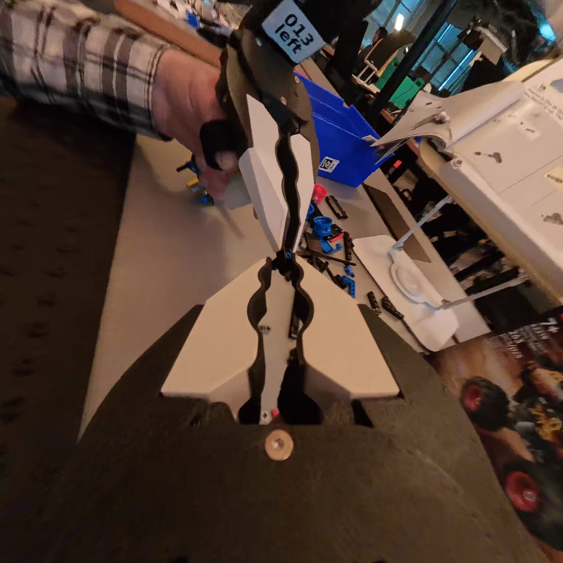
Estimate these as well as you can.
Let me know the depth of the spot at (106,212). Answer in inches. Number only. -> 8.4
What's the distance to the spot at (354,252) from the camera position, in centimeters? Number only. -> 41.3
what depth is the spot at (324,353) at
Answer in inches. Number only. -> 2.9
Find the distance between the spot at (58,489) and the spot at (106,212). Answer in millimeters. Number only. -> 199
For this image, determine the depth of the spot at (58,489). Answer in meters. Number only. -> 0.120
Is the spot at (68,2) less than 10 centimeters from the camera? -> no
